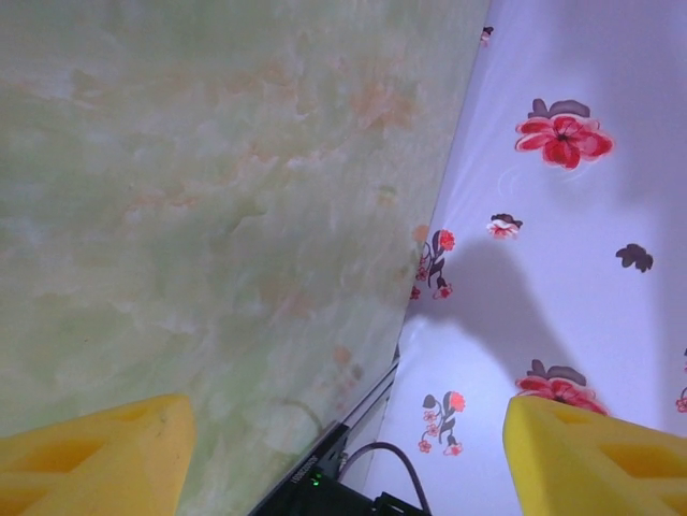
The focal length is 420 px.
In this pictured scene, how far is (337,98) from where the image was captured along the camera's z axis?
246 mm

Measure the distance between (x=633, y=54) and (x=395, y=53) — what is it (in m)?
0.408

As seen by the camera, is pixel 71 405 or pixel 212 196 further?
pixel 212 196

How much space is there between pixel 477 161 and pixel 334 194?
0.394 metres

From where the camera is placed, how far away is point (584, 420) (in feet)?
0.252

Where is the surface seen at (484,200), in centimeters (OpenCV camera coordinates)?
(20.3, -8.2, 60.5)

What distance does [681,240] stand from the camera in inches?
20.51

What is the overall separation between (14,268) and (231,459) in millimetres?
186

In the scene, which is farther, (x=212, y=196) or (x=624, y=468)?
(x=212, y=196)

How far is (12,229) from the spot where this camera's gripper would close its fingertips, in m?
0.095

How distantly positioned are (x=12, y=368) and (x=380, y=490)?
2.295 ft

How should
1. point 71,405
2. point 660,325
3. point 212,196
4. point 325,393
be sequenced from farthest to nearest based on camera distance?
1. point 660,325
2. point 325,393
3. point 212,196
4. point 71,405

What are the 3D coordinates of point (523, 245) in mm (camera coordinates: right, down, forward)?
(253, -17, 591)

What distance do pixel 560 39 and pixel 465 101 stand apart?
0.140 metres

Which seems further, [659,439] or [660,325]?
[660,325]

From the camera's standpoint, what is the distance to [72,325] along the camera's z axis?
13.1cm

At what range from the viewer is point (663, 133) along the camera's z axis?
0.519m

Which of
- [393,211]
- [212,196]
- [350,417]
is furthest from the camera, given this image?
[350,417]

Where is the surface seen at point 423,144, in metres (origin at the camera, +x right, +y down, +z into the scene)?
(0.084, -0.118, 0.442)

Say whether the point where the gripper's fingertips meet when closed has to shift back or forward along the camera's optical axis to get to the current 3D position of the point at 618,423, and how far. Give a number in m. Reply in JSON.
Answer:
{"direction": "back", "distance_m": 0.020}

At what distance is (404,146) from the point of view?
38.4 centimetres

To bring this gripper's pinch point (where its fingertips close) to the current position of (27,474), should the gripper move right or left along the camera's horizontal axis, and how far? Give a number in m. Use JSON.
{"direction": "left", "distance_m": 0.046}

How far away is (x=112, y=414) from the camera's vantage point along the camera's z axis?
7.9 cm

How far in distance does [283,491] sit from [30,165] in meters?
0.321

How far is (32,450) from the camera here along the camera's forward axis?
67mm

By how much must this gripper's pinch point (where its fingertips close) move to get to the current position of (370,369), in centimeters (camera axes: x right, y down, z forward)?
(3.3, 10.8, 42.6)

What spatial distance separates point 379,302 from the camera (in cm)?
46.2
